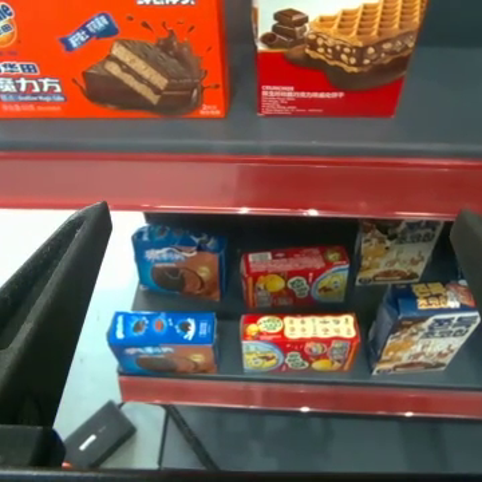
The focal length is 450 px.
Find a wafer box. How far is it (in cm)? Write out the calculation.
Pixel: (336, 44)
Opposite edges: (257, 58), (410, 58)
Size in pixels = 410 - 257 = 153 px
True size ~ 9.3 cm
Depth = focal length * true size / size in pixels = 450 * 9.3 / 153 = 27.4 cm
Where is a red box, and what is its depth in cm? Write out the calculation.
Pixel: (295, 276)
Opposite edges: (243, 279), (347, 274)
Size in pixels = sqrt((347 - 243)**2 + (279 - 274)**2) = 104 px
True size ~ 13.7 cm
Depth = focal length * true size / size in pixels = 450 * 13.7 / 104 = 59.3 cm
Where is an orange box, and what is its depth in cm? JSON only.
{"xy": [68, 58], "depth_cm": 27.5}
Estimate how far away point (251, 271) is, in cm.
57.8
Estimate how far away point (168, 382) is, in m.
0.577
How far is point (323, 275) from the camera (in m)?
0.583
